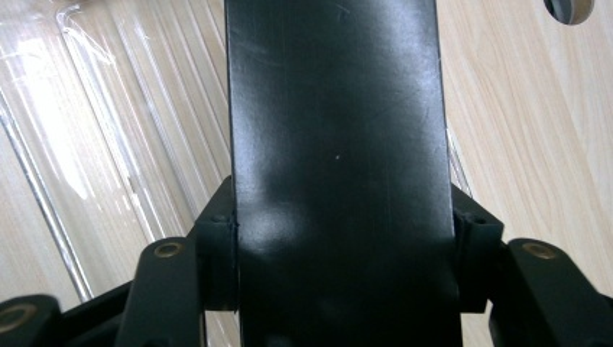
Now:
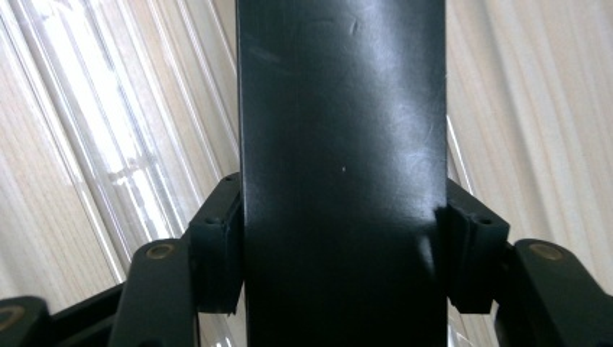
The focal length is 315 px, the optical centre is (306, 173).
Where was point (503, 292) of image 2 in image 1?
on the gripper
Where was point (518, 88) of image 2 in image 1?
hidden
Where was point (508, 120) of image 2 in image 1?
hidden
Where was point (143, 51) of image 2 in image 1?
[166, 91]
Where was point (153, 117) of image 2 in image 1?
[173, 134]
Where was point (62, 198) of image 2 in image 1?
[111, 189]
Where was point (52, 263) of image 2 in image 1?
[103, 233]
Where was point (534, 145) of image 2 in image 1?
hidden
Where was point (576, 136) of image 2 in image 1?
[456, 141]
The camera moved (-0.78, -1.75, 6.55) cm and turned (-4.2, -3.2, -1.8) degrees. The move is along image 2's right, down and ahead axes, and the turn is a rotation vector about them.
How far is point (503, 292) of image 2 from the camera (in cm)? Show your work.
In image 1: it moves with the camera, so can't triangulate
Depth ~ 6.9 cm
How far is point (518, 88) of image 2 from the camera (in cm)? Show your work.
In image 1: hidden, so can't triangulate
Depth ~ 14.1 cm
